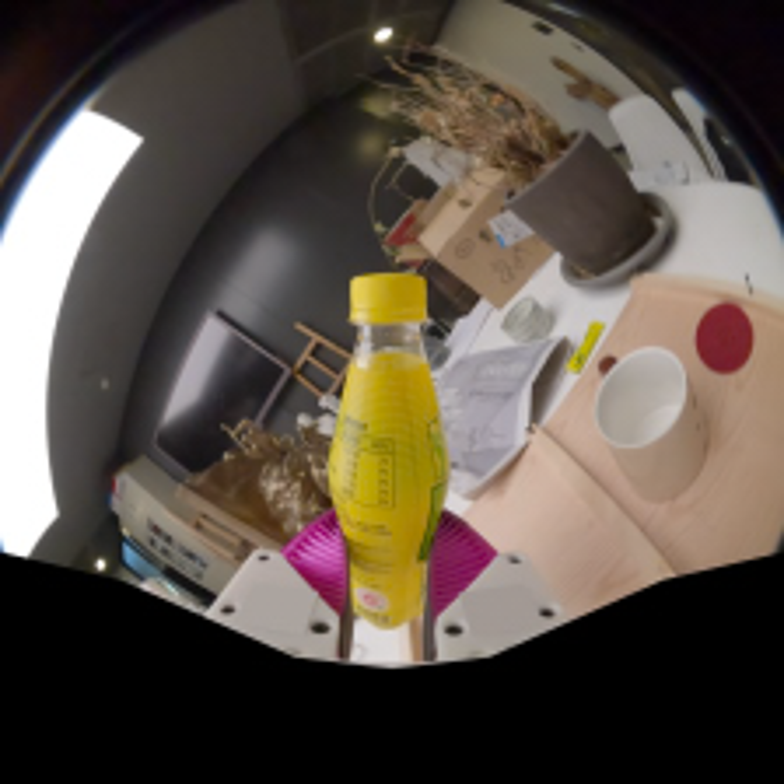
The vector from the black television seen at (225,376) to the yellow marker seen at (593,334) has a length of 2.532 m.
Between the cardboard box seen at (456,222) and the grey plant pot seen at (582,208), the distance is 0.388 m.
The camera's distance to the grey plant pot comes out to 0.293 m.
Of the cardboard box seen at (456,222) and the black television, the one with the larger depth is the black television.
